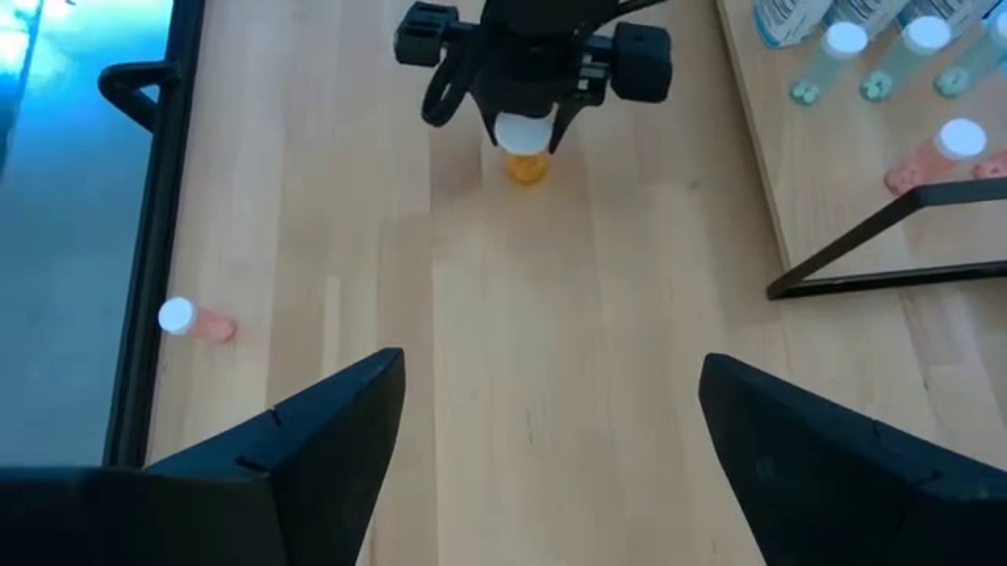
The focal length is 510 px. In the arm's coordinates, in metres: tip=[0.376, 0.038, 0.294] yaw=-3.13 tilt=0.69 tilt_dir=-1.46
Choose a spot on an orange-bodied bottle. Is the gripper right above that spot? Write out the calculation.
Orange-bodied bottle: pixel (523, 132)
Going straight down, the gripper lands at: (554, 440)
Gap right in the picture ~ -0.017 m
Gap up in the picture ~ 0.221 m
Picture right, in the arm's axes = (cos(yaw), sin(yaw)) = (cos(-3.13), sin(-3.13)) = (-1.000, -0.012)
Picture up, in the arm's axes = (-sin(yaw), cos(yaw)) = (0.012, -1.000)
Move = gap right * picture right + gap up * picture up = -0.017 * (-1.000, -0.012) + 0.221 * (0.012, -1.000) = (0.020, -0.221) m
New position = tip + move = (0.376, 0.038) + (0.020, -0.221) = (0.396, -0.183) m
Length of the move = sqrt(0.020**2 + (-0.221)**2) = 0.222 m
Lined up (within 0.02 m)? 0.222 >= 0.02, so no
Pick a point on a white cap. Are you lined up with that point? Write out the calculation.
White cap: pixel (960, 140)
Going straight down, the gripper lands at: (554, 440)
Gap right in the picture ~ 0.264 m
Gap up in the picture ~ 0.177 m
Picture right, in the arm's axes = (cos(yaw), sin(yaw)) = (cos(-3.13), sin(-3.13)) = (-1.000, -0.012)
Picture up, in the arm's axes = (-sin(yaw), cos(yaw)) = (0.012, -1.000)
Move = gap right * picture right + gap up * picture up = 0.264 * (-1.000, -0.012) + 0.177 * (0.012, -1.000) = (-0.262, -0.180) m
New position = tip + move = (0.376, 0.038) + (-0.262, -0.180) = (0.114, -0.142) m
Length of the move = sqrt((-0.262)**2 + (-0.180)**2) = 0.318 m
Lined up (within 0.02 m)? 0.318 >= 0.02, so no
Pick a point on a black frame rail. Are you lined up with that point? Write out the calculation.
Black frame rail: pixel (963, 191)
Going straight down, the gripper lands at: (554, 440)
Gap right in the picture ~ 0.197 m
Gap up in the picture ~ 0.105 m
Picture right, in the arm's axes = (cos(yaw), sin(yaw)) = (cos(-3.13), sin(-3.13)) = (-1.000, -0.012)
Picture up, in the arm's axes = (-sin(yaw), cos(yaw)) = (0.012, -1.000)
Move = gap right * picture right + gap up * picture up = 0.197 * (-1.000, -0.012) + 0.105 * (0.012, -1.000) = (-0.196, -0.107) m
New position = tip + move = (0.376, 0.038) + (-0.196, -0.107) = (0.180, -0.069) m
Length of the move = sqrt((-0.196)**2 + (-0.107)**2) = 0.223 m
Lined up (within 0.02 m)? 0.223 >= 0.02, so no
